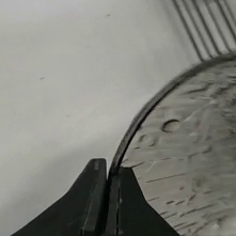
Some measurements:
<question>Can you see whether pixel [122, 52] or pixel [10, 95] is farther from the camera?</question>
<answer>Pixel [122, 52] is more distant.</answer>
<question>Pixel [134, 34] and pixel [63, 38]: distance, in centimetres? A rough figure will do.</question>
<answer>Approximately 7 centimetres.</answer>
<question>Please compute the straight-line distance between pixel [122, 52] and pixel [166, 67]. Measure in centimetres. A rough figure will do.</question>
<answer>Looks like 5 centimetres.</answer>
